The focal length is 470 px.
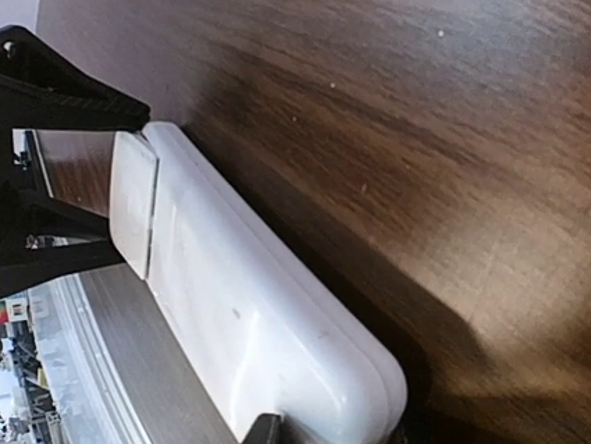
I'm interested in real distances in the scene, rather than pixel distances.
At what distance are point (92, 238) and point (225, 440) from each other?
100 mm

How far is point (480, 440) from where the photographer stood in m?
0.08

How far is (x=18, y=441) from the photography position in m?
2.57

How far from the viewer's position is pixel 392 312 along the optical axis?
0.10m

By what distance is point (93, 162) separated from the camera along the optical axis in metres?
0.28

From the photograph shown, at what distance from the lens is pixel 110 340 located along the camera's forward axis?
0.30 metres

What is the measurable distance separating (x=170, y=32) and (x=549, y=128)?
0.489 feet

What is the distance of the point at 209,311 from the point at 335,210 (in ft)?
0.14

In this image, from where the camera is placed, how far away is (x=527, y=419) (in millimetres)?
73

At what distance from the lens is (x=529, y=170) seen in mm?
68

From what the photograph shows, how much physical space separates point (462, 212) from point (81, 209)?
17.1cm

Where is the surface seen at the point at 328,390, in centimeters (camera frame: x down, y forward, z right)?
(3.0, 8.2, 0.6)

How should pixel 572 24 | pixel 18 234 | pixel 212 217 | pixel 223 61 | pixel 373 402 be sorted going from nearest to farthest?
pixel 572 24
pixel 373 402
pixel 212 217
pixel 223 61
pixel 18 234

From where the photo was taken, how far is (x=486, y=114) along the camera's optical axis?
7.3cm

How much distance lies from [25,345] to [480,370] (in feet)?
11.65

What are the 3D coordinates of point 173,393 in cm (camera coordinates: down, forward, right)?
(8.2, 21.2, -5.9)

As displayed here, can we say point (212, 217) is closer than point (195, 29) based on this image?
Yes

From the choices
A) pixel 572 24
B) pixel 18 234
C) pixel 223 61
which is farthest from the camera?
pixel 18 234

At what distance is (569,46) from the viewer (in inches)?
2.33

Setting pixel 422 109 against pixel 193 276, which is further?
pixel 193 276

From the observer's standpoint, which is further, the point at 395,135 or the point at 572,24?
the point at 395,135

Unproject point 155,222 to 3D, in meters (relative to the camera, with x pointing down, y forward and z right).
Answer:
(0.000, 0.144, -0.044)
